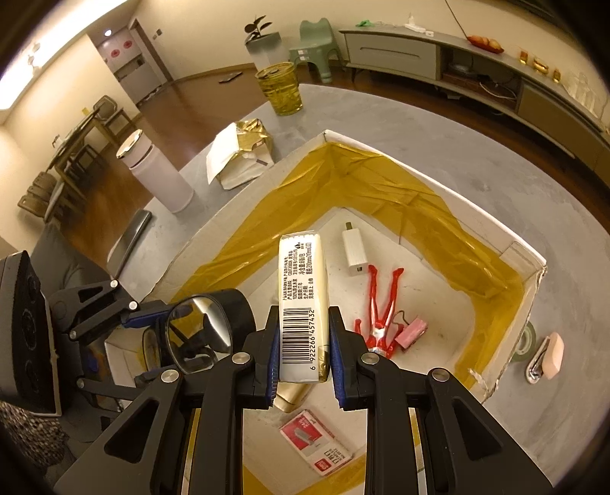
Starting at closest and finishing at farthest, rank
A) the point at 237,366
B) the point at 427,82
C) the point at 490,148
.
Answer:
the point at 237,366 < the point at 490,148 < the point at 427,82

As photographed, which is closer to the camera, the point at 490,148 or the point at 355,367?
the point at 355,367

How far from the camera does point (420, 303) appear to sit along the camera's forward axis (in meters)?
0.22

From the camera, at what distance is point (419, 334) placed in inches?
7.55

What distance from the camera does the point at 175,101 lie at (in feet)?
8.22

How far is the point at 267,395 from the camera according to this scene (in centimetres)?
6.7

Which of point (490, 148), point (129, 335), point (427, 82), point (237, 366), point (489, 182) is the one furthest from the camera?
point (427, 82)

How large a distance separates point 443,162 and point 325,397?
0.36m

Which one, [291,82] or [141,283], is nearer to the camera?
[141,283]

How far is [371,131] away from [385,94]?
1257mm

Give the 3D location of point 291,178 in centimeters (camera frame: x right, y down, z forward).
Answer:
(-1.0, -6.9, 21.3)

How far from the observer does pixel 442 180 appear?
284 mm

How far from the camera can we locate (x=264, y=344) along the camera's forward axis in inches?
3.45

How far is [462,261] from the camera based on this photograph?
6.87 inches

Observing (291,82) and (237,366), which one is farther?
(291,82)

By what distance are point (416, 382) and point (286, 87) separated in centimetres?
51.9

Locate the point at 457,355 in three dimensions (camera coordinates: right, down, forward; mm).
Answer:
(158, 105, 184)

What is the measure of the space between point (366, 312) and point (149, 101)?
18.458 feet

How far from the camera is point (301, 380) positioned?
0.302 feet

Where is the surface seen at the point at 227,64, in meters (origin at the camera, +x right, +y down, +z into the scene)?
(-1.027, -2.582, 2.344)

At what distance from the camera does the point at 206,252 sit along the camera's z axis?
0.20 metres

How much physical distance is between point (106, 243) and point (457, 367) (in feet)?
6.69

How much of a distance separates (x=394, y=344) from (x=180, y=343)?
0.613ft
